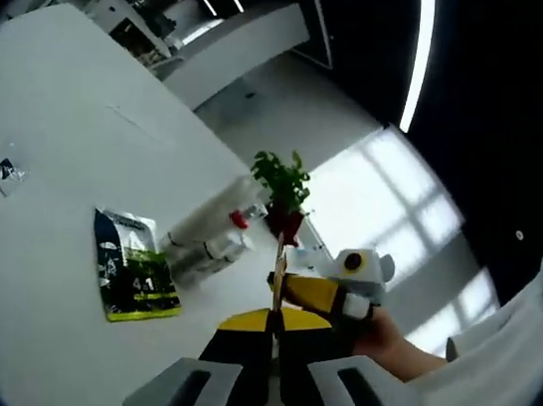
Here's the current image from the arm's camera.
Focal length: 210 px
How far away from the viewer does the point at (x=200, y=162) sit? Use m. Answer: 0.729 meters.
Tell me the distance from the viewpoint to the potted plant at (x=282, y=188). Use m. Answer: 1.057 meters.
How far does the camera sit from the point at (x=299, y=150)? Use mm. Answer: 2817 millimeters.
